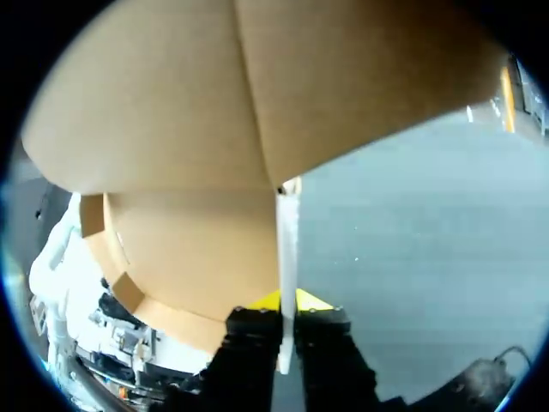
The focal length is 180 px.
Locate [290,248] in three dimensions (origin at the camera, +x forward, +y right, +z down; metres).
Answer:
(0.068, 0.001, 0.011)

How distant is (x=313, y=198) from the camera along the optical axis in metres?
0.354

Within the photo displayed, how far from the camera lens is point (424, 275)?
0.151 m

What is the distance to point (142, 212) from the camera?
0.108 m

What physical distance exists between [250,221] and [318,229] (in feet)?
0.682

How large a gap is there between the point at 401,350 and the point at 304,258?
7.59 inches

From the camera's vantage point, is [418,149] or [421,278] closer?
[421,278]

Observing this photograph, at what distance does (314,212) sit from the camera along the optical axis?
12.90 inches

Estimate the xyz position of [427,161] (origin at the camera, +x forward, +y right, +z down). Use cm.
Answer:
(22.8, 24.4, -10.1)

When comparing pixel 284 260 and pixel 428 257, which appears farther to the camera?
pixel 428 257

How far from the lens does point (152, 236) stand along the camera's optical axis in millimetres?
117

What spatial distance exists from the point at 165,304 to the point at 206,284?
8.8cm

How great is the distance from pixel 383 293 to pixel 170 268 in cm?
21.8

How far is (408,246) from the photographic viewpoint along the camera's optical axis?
183 millimetres

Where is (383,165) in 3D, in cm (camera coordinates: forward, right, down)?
(29.1, 18.0, -10.3)

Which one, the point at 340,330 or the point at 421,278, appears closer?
the point at 340,330

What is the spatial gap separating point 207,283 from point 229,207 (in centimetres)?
7.0

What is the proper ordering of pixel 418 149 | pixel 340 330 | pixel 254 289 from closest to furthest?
pixel 340 330 < pixel 254 289 < pixel 418 149

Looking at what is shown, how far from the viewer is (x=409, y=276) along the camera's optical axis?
0.531 ft

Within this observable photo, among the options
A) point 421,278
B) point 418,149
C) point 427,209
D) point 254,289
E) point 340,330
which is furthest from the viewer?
point 418,149

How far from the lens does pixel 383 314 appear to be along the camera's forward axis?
156mm

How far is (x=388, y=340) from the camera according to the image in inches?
5.27

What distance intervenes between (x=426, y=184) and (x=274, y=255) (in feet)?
0.842
